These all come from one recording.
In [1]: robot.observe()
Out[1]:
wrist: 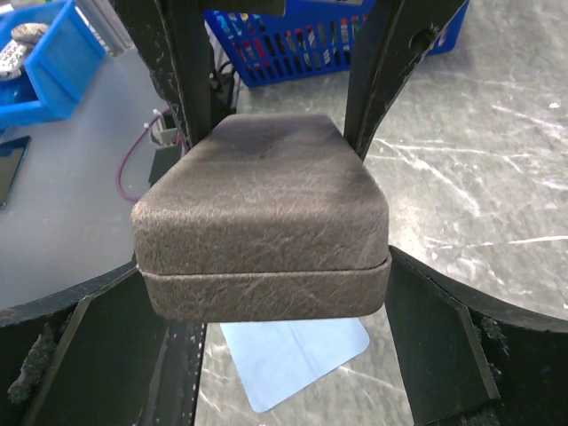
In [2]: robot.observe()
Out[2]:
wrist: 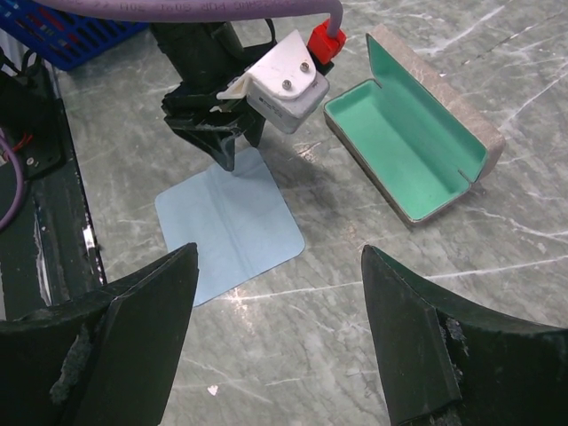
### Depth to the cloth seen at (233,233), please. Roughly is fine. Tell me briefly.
The cloth seen at (233,233) sits about 36 centimetres away.

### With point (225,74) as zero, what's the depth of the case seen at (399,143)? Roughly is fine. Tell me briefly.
by 9 centimetres

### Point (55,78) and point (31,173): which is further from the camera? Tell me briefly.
I think point (55,78).

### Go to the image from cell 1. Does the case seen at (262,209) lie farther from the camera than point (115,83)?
Nope

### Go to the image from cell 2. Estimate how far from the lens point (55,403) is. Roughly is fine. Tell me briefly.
Looks like 6 centimetres.

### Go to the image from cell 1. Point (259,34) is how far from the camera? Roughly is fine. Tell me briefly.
It's roughly 49 centimetres from the lens.

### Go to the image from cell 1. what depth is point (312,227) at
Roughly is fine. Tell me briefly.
I'd say 8 centimetres.

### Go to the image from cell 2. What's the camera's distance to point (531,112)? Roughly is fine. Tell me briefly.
About 34 centimetres from the camera.

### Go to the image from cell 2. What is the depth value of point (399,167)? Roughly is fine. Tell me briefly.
About 35 centimetres from the camera.

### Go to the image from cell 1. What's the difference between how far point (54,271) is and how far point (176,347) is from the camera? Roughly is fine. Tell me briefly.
Just about 10 centimetres.

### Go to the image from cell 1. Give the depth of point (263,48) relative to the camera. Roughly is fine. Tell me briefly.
Around 51 centimetres.

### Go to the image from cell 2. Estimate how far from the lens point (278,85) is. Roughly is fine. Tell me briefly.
The camera is 22 centimetres from point (278,85).

